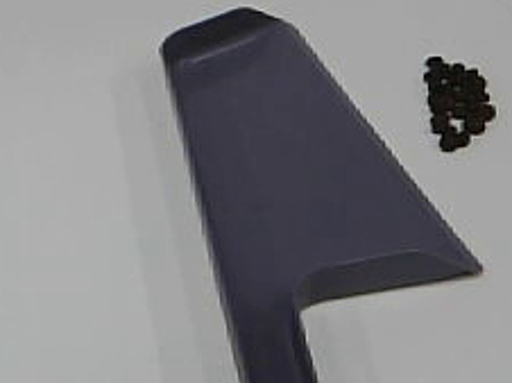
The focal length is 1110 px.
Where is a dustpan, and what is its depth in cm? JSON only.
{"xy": [302, 211], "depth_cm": 52.5}
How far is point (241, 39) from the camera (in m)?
0.616
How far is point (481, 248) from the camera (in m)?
0.501
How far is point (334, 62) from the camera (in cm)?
60.9
